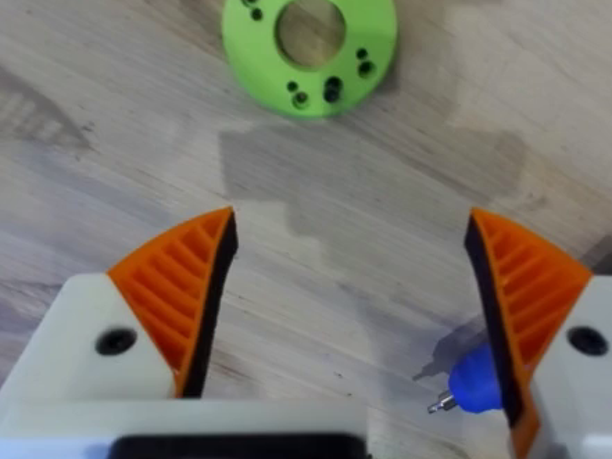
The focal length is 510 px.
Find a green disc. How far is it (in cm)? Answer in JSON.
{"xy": [310, 92], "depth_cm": 27.8}
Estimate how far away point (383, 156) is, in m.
0.317
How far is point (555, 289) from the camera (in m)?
0.134
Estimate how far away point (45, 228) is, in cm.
32.8
